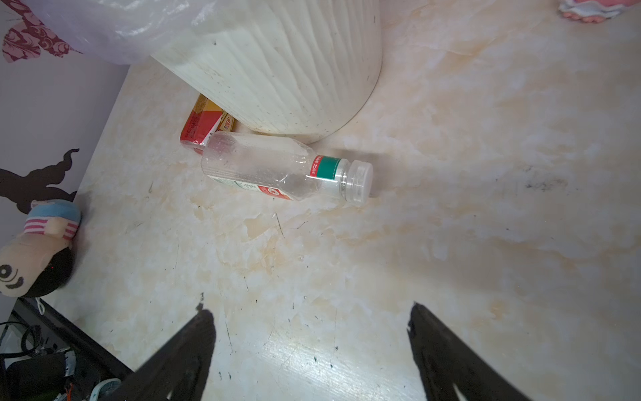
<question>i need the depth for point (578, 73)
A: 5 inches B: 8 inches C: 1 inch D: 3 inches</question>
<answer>B</answer>
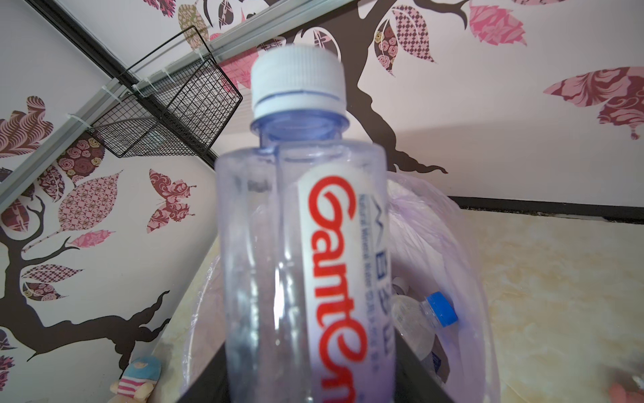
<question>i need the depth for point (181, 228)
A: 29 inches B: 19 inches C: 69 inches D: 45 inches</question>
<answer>A</answer>
